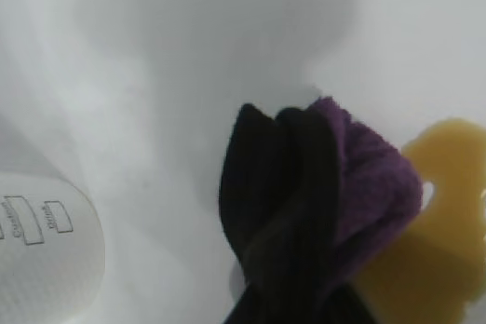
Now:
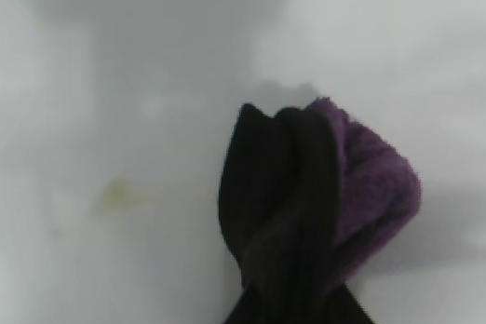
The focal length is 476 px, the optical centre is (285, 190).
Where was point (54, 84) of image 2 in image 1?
[341, 12]
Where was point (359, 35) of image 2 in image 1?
out of view
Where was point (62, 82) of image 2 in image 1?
[353, 9]
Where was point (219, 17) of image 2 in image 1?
out of view
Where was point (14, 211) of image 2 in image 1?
hidden
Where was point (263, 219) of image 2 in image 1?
moved
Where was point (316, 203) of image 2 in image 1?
moved
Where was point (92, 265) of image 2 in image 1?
hidden
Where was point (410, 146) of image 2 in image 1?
out of view
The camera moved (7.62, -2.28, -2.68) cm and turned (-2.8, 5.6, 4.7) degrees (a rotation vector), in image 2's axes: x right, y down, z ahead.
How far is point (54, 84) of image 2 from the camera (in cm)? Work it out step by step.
Same point in image 1: (341, 12)
Lens distortion: small
With the camera's turn undone = (341, 12) rotated by (2.8, -5.6, -4.7) degrees = (279, -16)
Disparity in x = 279 - 54 = 225 px
Pixels from centre = 279 - 285 = -6 px
Depth = (focal length × move right - pixels from centre × move ahead) / disparity = (476 × 7.62 - (-6) × (-2.68)) / 225 = (3627.12 - 16.08) / 225 = 3611.04 / 225 = 16.0 cm
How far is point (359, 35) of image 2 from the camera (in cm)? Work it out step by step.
Same point in image 1: out of view, so can't triangulate
Depth ≈ 13.5 cm
